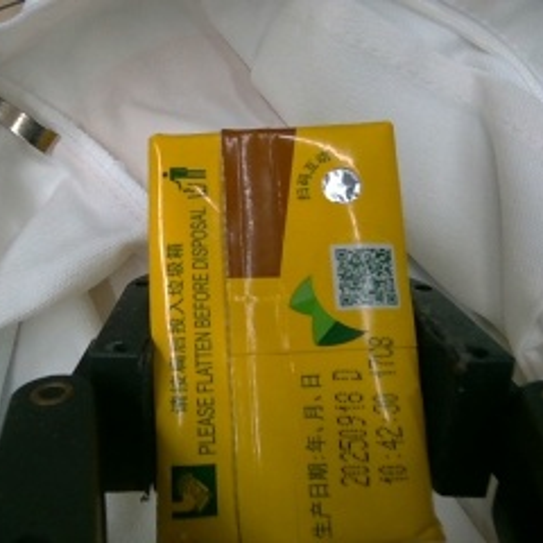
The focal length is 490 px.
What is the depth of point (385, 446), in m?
0.072
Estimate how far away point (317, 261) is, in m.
0.076
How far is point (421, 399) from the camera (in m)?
0.077
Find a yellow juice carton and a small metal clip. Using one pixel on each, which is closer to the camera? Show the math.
Yellow juice carton: pixel (292, 464), depth: about 7.2 cm
Small metal clip: pixel (10, 116), depth: about 16.7 cm
Compare the depths: 7.2 < 16.7
Answer: yellow juice carton
